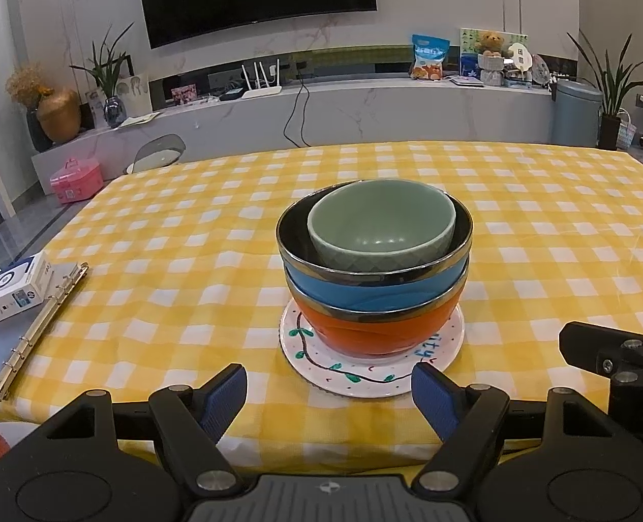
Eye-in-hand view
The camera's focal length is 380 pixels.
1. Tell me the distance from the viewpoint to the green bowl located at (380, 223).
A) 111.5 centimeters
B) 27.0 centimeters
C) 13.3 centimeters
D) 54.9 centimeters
B)
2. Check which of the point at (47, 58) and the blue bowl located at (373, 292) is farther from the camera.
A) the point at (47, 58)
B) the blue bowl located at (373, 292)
A)
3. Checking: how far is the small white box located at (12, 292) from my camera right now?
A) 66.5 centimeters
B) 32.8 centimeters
B)
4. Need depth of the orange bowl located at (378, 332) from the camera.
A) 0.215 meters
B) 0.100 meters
A)
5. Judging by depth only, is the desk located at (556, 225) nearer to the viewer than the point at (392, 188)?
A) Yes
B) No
B)
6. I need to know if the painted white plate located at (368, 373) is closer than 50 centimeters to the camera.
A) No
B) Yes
B)
